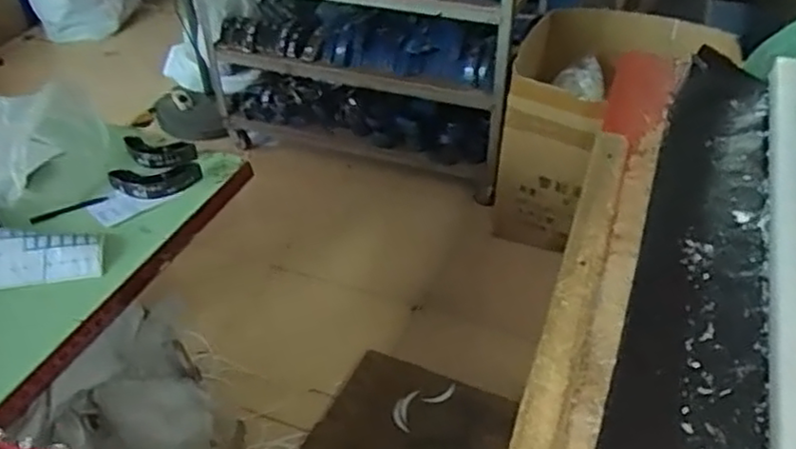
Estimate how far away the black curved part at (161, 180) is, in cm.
128.1
